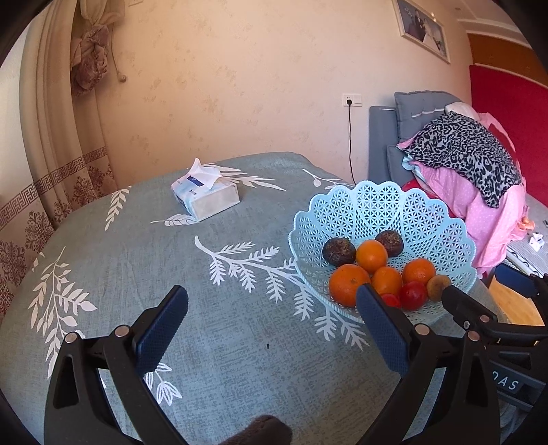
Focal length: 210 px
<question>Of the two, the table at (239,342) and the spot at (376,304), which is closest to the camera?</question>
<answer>spot at (376,304)</answer>
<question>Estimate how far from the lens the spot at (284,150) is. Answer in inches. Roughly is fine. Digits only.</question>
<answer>48</answer>
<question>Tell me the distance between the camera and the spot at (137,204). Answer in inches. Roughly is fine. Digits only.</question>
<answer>17</answer>
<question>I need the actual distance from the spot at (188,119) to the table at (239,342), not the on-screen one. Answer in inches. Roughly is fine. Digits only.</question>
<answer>43</answer>
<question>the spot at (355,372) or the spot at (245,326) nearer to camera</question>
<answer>spot at (355,372)</answer>
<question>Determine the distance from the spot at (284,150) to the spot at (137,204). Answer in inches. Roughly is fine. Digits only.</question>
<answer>39</answer>
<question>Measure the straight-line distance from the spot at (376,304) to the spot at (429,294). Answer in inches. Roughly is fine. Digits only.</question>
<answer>5</answer>
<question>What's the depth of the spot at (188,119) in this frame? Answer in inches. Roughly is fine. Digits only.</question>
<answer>37</answer>
